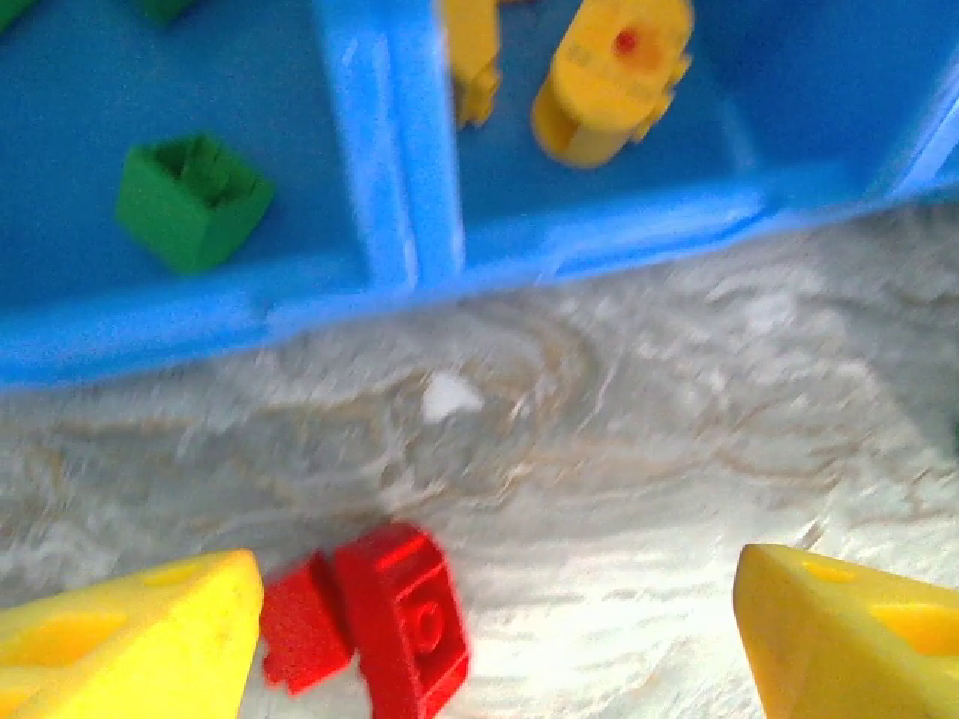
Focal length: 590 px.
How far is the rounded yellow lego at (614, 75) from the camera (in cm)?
20.5
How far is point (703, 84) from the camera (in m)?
0.237
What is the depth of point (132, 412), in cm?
19.9
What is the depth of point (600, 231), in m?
0.171
